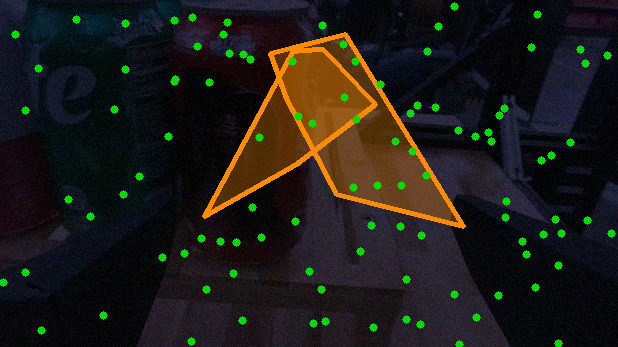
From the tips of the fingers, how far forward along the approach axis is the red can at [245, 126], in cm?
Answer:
Approximately 5cm.
